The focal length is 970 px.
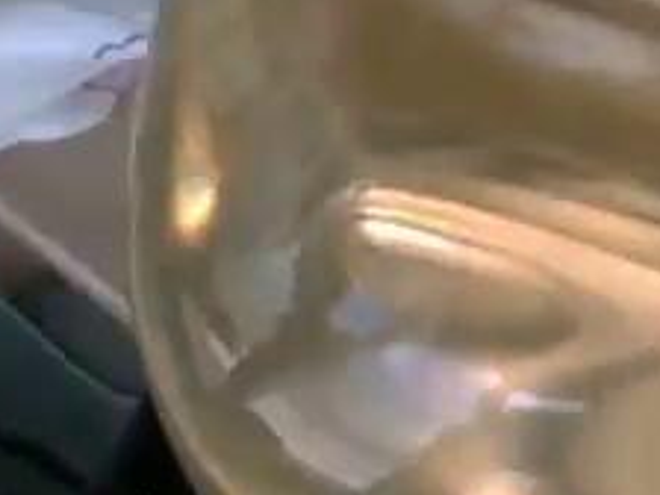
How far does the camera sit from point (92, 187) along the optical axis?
1.513ft

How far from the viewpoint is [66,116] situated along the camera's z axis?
0.446 metres

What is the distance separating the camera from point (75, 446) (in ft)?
3.621

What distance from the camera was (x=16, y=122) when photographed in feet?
1.403

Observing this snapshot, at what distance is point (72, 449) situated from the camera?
110.3 centimetres

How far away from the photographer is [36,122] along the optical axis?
435mm

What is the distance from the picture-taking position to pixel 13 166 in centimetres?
46.2
